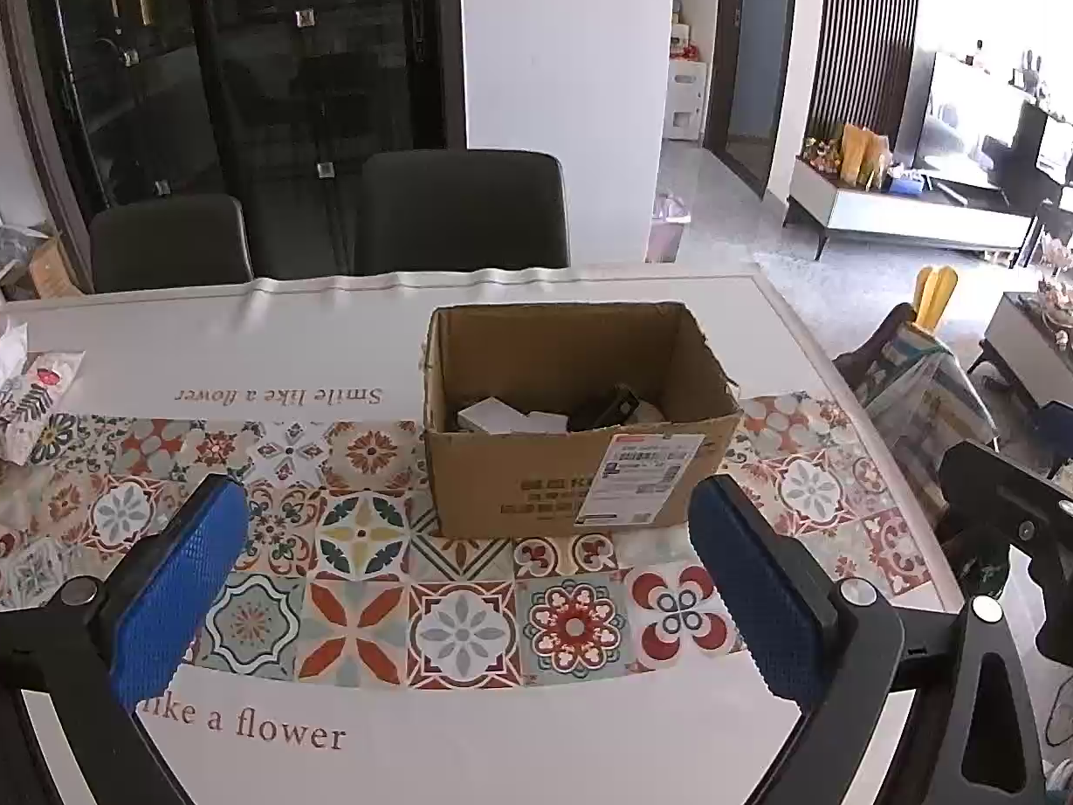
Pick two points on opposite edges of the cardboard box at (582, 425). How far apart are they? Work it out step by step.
Physical size ≈ 20.0 cm
Opposite edges: (579, 303), (585, 530)
Size in pixels = √((585 - 579)² + (530 - 303)²) = 227 px
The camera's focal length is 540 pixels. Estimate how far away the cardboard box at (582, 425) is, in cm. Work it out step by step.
Distance = focal length · physical size / size in pixels = 540 · 20.0 / 227 = 47.6 cm
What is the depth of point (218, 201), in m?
0.819
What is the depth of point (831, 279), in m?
2.042
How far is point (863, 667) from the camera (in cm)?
4.8
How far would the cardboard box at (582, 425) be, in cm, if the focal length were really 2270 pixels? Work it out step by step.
Distance = focal length · physical size / size in pixels = 2270 · 20.0 / 227 = 200.0 cm
